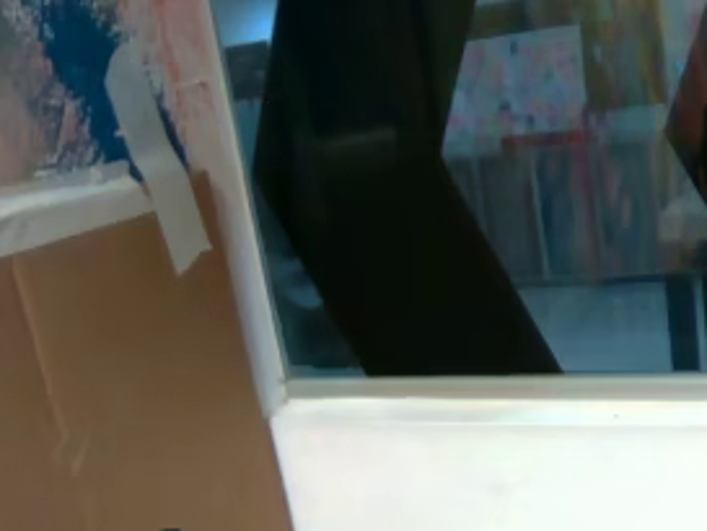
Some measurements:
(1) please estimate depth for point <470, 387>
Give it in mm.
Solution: 797 millimetres
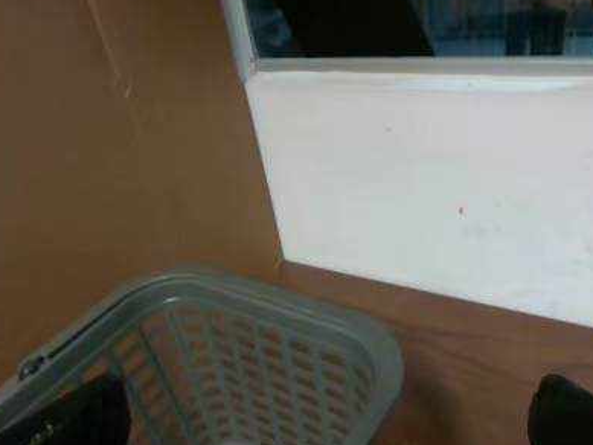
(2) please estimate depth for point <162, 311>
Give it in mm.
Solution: 514 millimetres
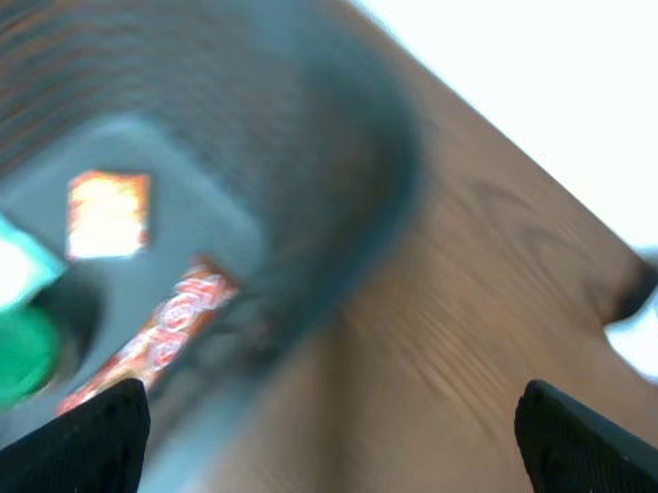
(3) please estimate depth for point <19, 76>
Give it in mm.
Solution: 306 millimetres
